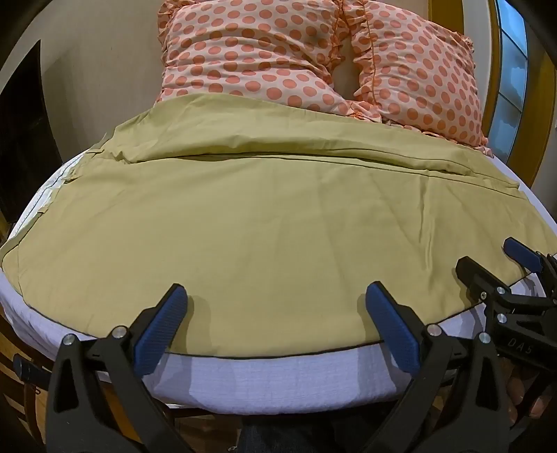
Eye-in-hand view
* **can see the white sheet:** yep
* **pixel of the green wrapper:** not visible
